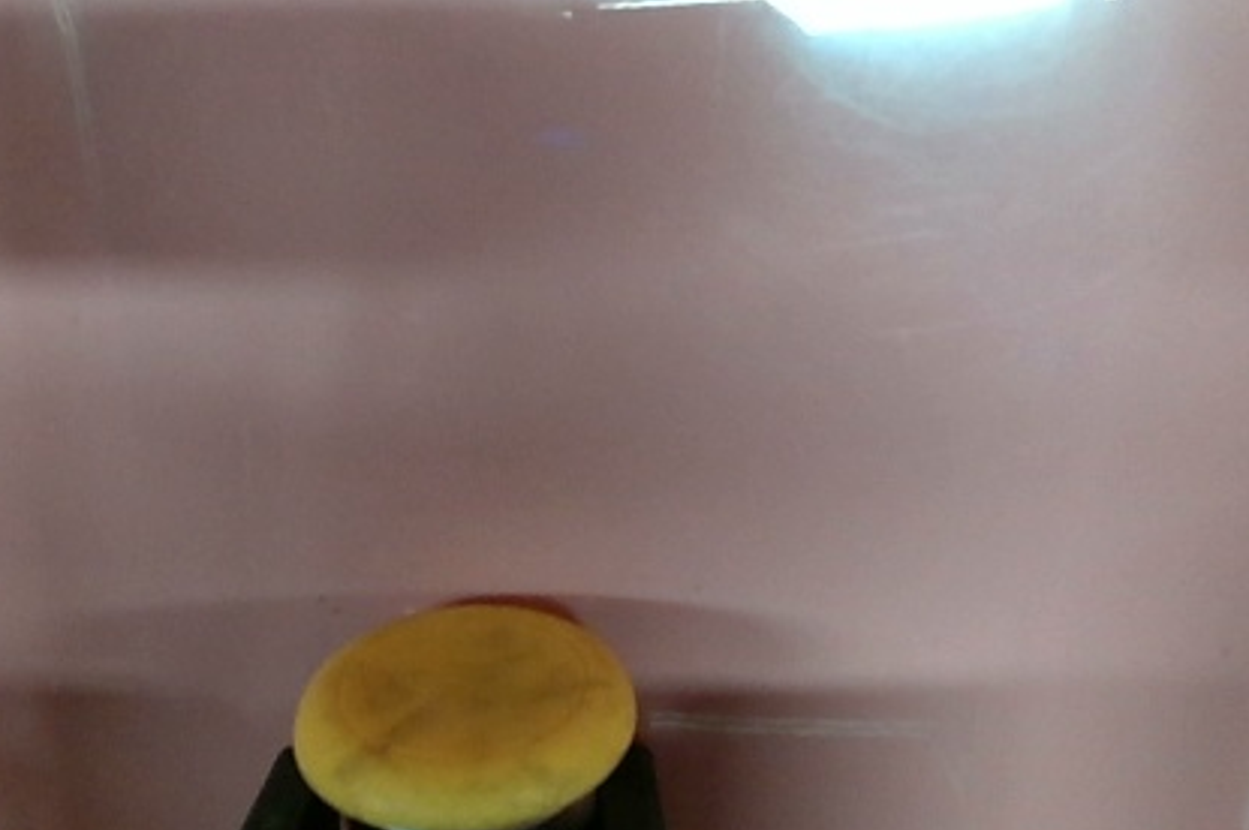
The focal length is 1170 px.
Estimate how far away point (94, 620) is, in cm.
15.7
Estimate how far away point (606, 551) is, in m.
0.15
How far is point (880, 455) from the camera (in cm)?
14.2
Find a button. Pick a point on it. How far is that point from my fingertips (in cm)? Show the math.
Where the fingertips would meet: pixel (466, 825), depth ≈ 16.4 cm
Button: pixel (467, 717), depth ≈ 13.5 cm
Forward = object depth - fingertip depth = 13.5 - 16.4 = -2.9 cm
Right of the fingertips ≈ 0.2 cm
Down from the fingertips ≈ -2.3 cm
Total distance = √(forward² + right² + down²) = √((-2.9)² + 0.2² + (-2.3)²) = 3.7 cm
